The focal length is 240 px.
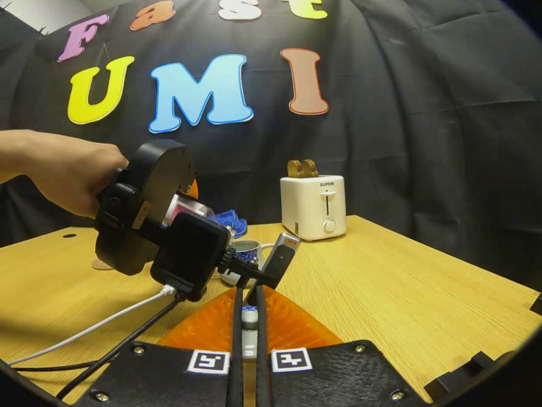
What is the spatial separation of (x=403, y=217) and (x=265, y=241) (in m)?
0.479

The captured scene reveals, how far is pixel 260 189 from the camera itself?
28.92 inches

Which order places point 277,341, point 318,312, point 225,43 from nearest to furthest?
point 277,341 → point 318,312 → point 225,43

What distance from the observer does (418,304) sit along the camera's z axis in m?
0.215

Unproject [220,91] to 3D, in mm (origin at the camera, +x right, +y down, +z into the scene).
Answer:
(-157, -415, 659)

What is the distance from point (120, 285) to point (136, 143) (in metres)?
0.542

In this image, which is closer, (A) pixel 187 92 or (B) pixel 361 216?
(A) pixel 187 92

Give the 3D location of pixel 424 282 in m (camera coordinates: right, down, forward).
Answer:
(0.225, 0.133, 0.263)

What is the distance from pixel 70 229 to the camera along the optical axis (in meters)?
0.679

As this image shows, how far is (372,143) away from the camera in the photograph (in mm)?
729

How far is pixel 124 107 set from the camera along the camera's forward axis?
2.004 feet

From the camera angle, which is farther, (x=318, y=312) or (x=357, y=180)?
(x=357, y=180)

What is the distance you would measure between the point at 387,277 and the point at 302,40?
3.006 feet

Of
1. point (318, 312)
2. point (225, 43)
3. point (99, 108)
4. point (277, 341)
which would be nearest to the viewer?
point (277, 341)

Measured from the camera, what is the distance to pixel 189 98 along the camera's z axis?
0.646 metres

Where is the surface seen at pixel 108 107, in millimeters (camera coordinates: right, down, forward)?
(-561, -373, 590)

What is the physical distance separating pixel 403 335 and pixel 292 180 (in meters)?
0.480

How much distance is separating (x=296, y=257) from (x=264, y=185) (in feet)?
1.150

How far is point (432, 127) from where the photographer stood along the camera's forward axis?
0.554 m

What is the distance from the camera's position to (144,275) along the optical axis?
0.363m

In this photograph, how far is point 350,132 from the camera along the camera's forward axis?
75.0cm

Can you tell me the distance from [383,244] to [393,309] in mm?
260
